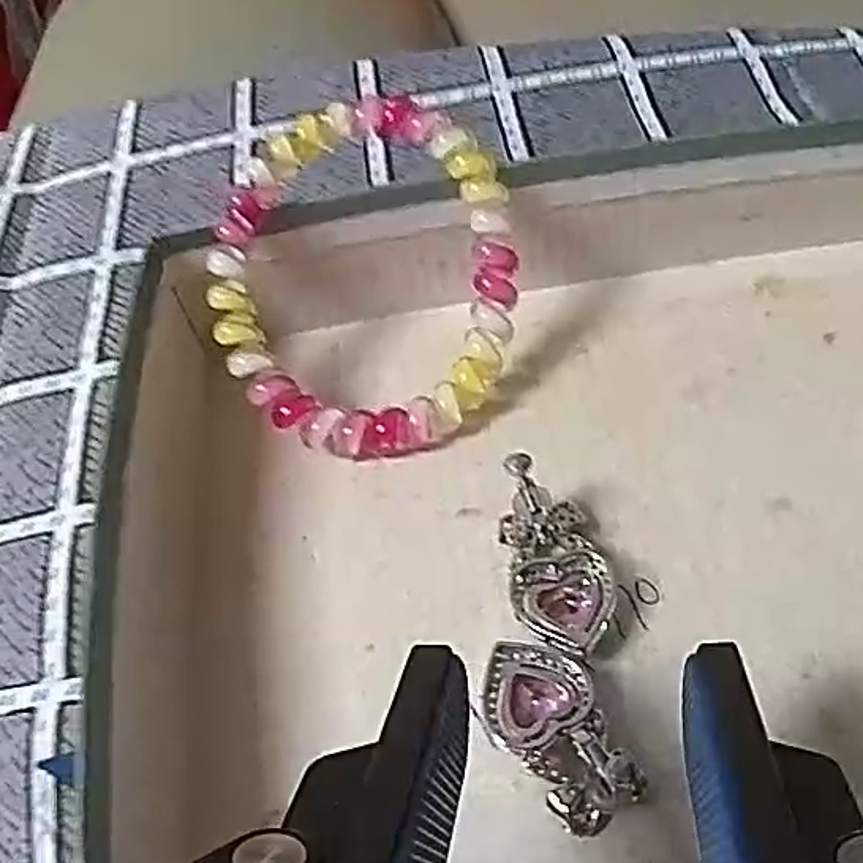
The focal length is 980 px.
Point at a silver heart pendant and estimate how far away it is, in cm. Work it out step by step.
Location: (561, 595)
Endpoints: (517, 618), (616, 587)
Apparent size = sqrt((616 - 517)^2 + (618 - 587)^2) = 104 px
Actual size ≈ 1.8 cm
Depth = focal length * actual size / apparent size = 980 * 1.8 / 104 = 17.0 cm
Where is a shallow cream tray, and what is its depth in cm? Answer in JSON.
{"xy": [772, 359], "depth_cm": 20.3}
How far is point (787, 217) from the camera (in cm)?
21.7
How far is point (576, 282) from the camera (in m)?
0.218
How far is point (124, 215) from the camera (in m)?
0.254
